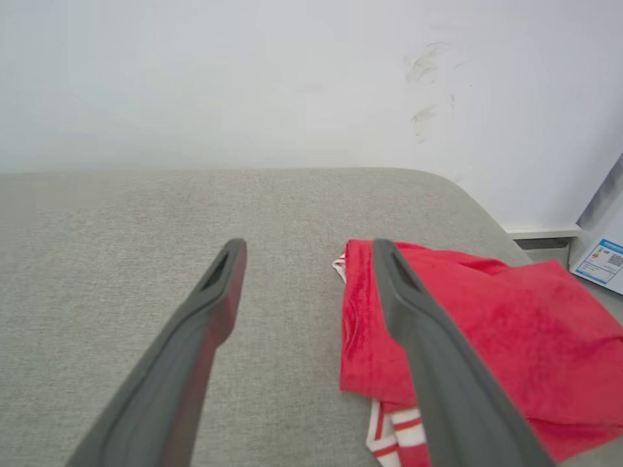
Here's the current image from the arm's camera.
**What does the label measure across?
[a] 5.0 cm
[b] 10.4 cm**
[b] 10.4 cm

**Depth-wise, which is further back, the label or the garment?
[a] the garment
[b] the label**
[b] the label

